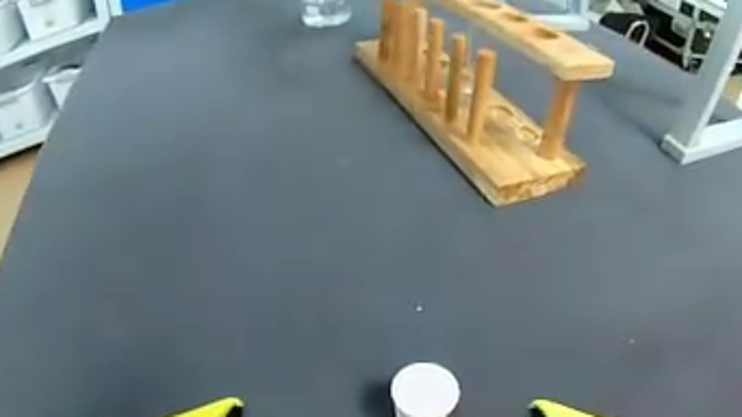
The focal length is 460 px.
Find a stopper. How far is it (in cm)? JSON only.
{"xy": [426, 396], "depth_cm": 14.5}
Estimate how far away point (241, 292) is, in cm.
20.8
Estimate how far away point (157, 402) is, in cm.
16.5
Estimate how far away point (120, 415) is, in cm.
15.9
